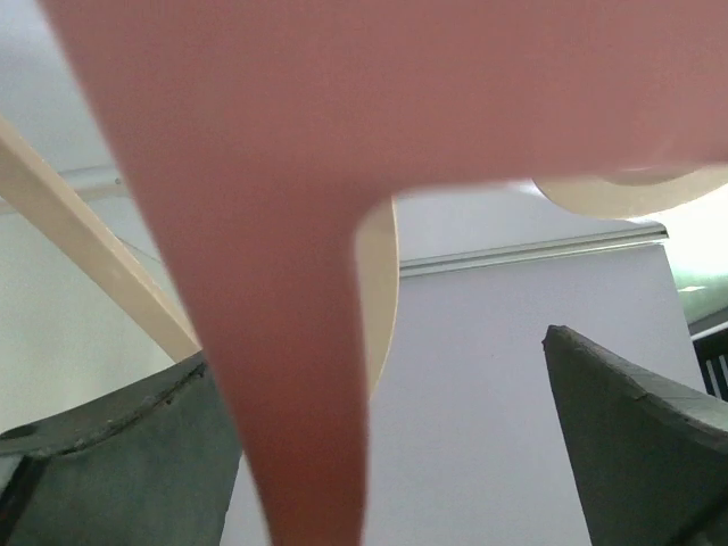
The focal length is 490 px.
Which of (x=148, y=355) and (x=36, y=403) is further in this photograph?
(x=148, y=355)

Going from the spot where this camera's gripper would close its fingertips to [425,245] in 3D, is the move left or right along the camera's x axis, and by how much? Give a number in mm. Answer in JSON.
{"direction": "right", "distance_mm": 105}

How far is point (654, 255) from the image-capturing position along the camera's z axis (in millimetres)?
908

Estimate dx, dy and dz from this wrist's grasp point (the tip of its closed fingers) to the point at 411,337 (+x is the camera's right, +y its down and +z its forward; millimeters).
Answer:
(82, 107, 804)

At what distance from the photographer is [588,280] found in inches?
35.99

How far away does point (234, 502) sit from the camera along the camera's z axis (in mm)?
915

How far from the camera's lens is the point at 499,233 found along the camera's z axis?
0.892 m

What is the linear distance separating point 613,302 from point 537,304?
0.473ft

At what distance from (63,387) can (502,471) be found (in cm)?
68.2

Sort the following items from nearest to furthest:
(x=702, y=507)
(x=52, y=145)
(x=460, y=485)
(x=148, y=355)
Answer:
(x=702, y=507)
(x=52, y=145)
(x=148, y=355)
(x=460, y=485)

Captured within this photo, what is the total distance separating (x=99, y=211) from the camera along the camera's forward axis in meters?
0.693

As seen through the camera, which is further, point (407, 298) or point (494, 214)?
point (407, 298)

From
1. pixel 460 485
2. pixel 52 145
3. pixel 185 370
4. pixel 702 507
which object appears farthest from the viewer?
pixel 460 485

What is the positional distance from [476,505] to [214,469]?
84.2 cm

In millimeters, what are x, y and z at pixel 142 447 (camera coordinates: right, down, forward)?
(-37, 30, 86)

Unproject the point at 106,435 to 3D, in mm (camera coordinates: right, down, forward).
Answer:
(-39, 24, 77)

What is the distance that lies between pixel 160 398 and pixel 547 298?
36.05 inches

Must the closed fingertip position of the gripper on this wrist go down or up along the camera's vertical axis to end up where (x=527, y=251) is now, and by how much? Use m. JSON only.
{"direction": "up", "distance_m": 0.060}

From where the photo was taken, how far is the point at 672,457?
74mm

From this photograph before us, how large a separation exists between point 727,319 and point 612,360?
100.94 inches

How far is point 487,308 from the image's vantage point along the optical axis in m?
0.937

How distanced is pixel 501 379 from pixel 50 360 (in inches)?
27.32

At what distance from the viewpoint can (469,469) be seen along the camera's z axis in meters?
0.859

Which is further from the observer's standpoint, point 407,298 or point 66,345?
point 407,298

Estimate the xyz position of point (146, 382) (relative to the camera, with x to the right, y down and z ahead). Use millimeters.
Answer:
(-44, 22, 104)

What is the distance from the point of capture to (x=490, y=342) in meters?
0.918

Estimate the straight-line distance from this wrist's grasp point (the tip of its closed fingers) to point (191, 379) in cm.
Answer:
6.4
